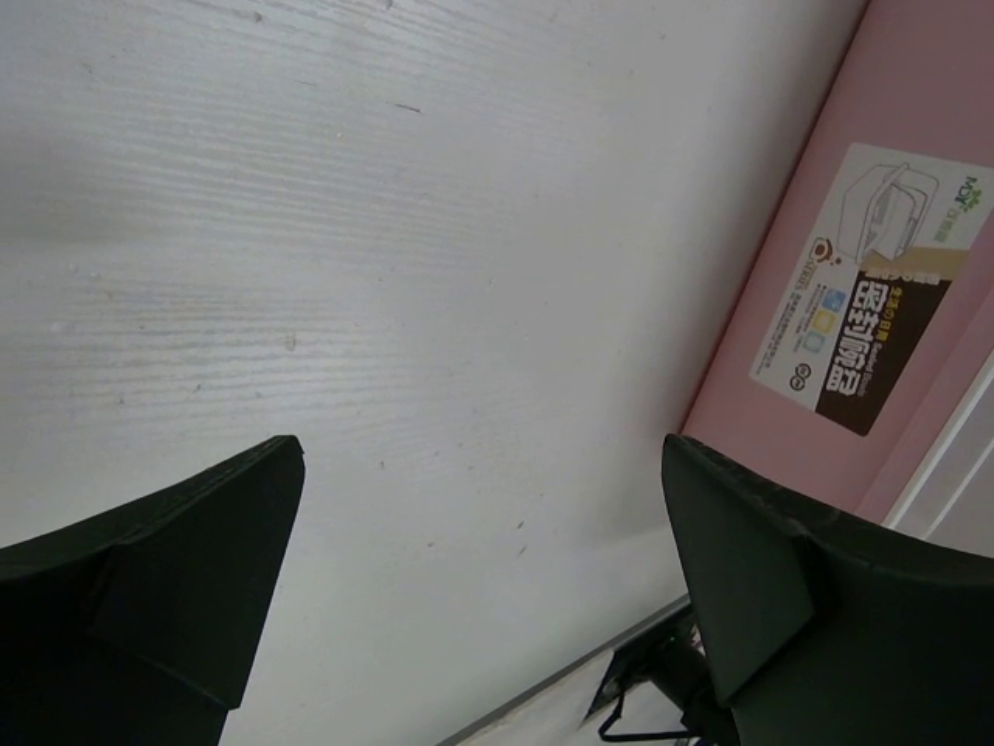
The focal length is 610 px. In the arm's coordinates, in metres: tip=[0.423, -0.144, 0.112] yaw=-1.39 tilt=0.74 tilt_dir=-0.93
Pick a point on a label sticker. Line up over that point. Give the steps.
Label sticker: pixel (876, 288)
Where the gripper would land: (311, 312)
Gap right in the picture ≈ 0.288 m
Gap up in the picture ≈ -0.048 m (as if seen from straight overhead; perspective puts the point's pixel above the landing spot)
Picture right, in the arm's axes = (cos(yaw), sin(yaw)) = (cos(-1.39), sin(-1.39)) = (0.180, -0.984)
Picture up, in the arm's axes = (-sin(yaw), cos(yaw)) = (0.984, 0.180)
Move = gap right × picture right + gap up × picture up = 0.288 × (0.180, -0.984) + (-0.048) × (0.984, 0.180) = (0.005, -0.292) m
Target = tip + move = (0.423, -0.144) + (0.005, -0.292) = (0.428, -0.436) m
Distance to move = √(0.005² + (-0.292)²) = 0.292 m
Already lined up (within 0.02 m)? 0.292 ≥ 0.02, so no
